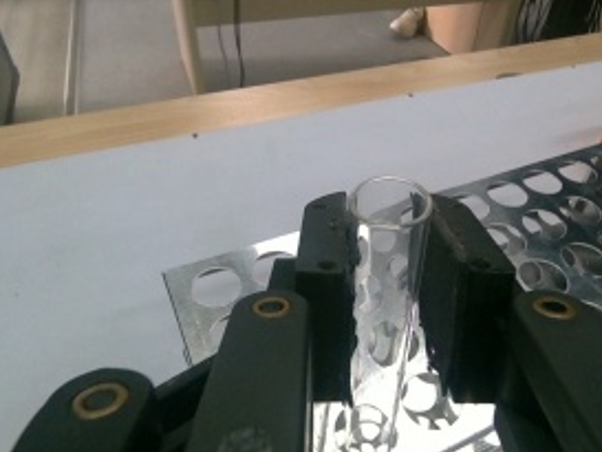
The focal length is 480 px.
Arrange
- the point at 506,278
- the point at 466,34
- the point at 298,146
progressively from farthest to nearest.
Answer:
the point at 466,34, the point at 298,146, the point at 506,278

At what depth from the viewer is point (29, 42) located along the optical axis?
2249 mm

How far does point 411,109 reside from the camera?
42.1 cm

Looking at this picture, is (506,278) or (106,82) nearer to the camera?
(506,278)

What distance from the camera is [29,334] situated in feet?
0.84

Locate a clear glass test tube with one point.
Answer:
[384, 294]

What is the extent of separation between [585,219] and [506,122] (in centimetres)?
22.3

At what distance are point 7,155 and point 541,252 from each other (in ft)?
1.35

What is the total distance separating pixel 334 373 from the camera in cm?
8.4

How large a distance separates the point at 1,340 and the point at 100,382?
231 mm

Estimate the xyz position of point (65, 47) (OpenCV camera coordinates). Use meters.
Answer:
(-1.060, -0.806, 2.226)

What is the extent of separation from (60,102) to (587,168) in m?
1.96

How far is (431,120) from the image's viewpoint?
407 mm

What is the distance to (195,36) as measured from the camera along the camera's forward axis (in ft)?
5.00

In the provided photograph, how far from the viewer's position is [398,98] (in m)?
0.44

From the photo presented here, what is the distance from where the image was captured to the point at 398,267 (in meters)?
0.10

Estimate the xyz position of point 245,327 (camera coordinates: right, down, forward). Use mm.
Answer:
(-8, 15, 70)
